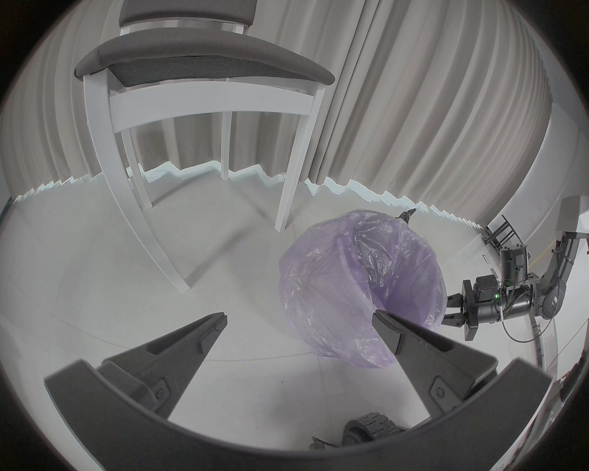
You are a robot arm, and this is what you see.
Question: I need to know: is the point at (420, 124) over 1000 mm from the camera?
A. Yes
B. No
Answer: B.

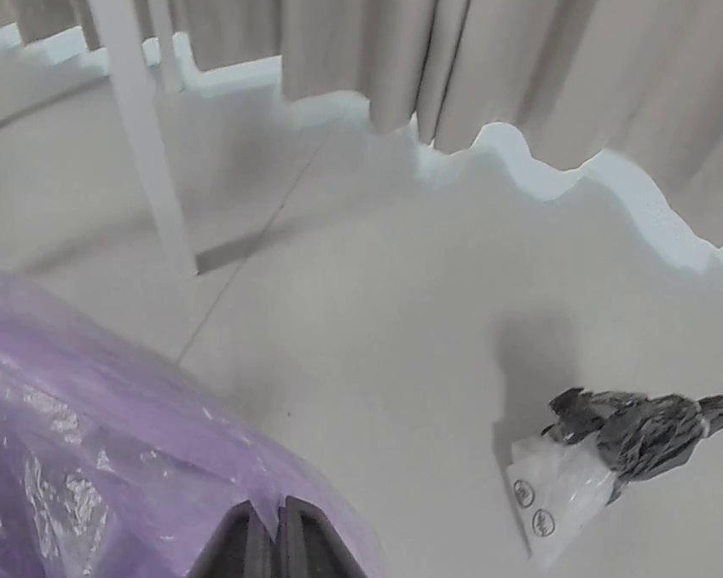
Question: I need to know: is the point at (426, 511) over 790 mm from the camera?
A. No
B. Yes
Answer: A.

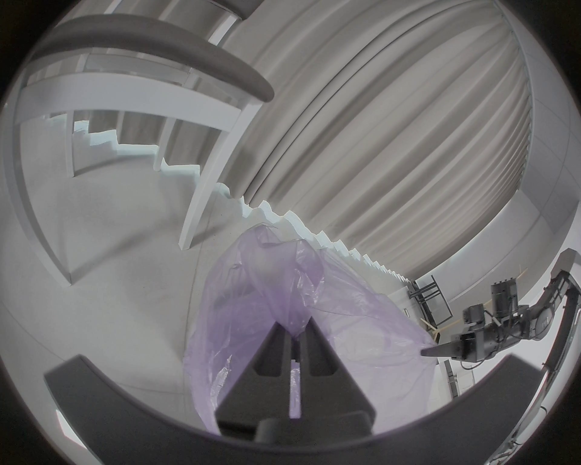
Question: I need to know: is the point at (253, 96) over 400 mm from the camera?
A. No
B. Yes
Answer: A.

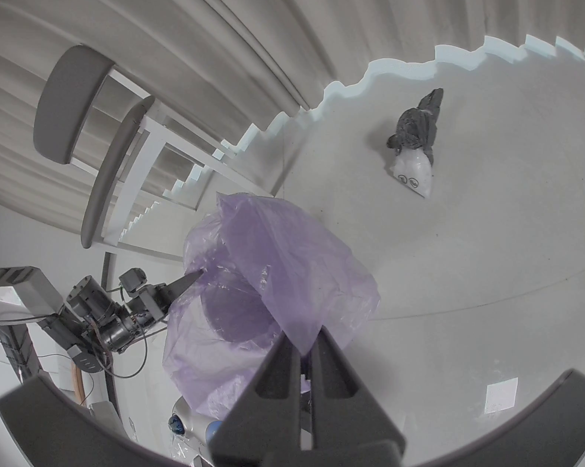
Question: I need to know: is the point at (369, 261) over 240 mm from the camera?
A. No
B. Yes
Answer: B.

